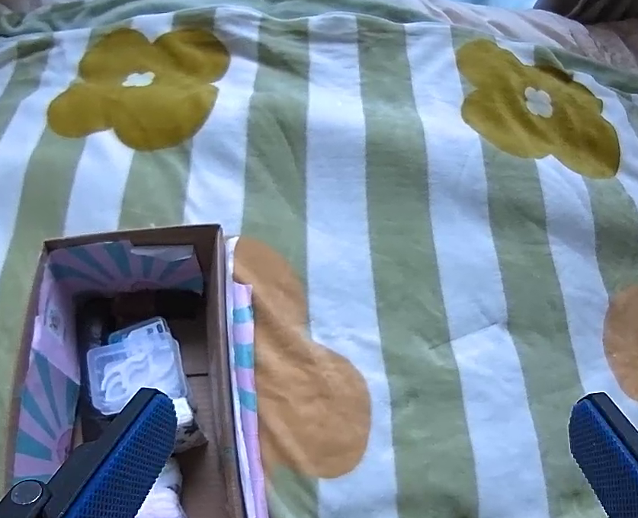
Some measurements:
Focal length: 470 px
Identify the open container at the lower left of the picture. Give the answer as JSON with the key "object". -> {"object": "cardboard box"}
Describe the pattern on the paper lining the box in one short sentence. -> It has teal rays fanning out over a pale pink-purple background.
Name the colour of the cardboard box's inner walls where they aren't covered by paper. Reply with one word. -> Brown
Which one is closer up, the green-striped flower-print blanket seen at (413, 268) or the surface at (542, 398)? -> The surface at (542, 398)
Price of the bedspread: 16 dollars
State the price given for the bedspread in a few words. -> 16 dollars
